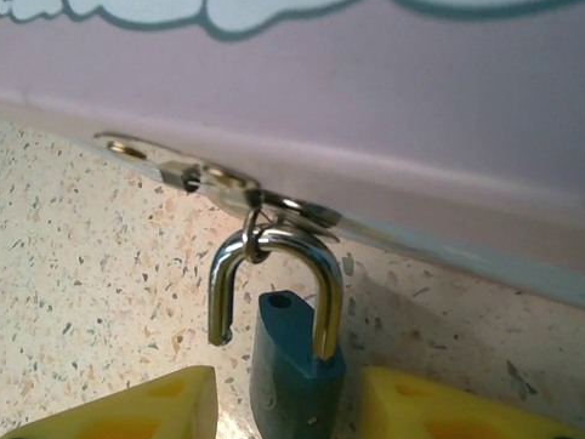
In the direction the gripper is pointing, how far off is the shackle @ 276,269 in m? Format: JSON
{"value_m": 0.031}
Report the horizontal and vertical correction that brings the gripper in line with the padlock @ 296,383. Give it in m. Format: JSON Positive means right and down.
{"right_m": 0.002, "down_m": -0.011}
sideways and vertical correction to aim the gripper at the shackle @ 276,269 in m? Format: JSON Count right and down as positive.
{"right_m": -0.002, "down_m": -0.008}
